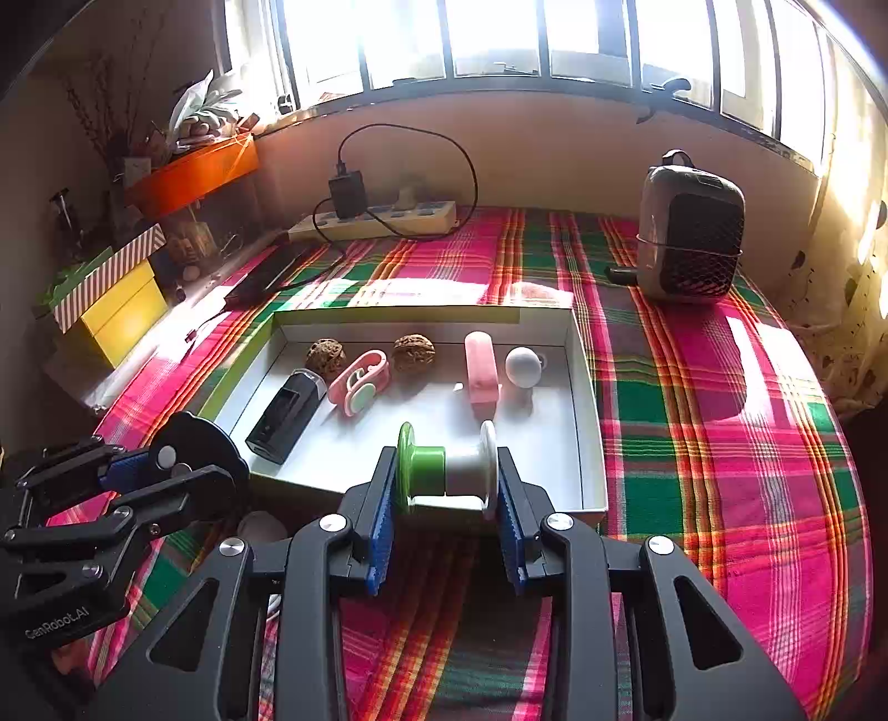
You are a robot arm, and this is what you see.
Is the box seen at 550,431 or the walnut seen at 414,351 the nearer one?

the box

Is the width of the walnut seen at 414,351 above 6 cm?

no

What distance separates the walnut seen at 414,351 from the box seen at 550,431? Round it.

4 in

